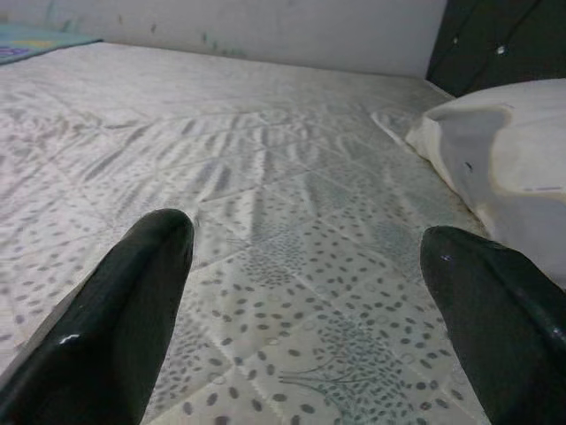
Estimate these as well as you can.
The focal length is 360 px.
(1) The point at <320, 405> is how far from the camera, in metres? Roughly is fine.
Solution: Roughly 0.23 m.
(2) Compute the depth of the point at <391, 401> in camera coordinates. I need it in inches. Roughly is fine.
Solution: Roughly 10 in.
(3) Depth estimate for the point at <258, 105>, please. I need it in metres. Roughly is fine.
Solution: Roughly 0.81 m.
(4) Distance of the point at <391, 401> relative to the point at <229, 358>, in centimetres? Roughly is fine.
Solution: Roughly 11 cm.
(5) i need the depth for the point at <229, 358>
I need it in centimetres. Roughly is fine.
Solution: Roughly 25 cm.
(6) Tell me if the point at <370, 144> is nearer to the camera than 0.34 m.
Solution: No.
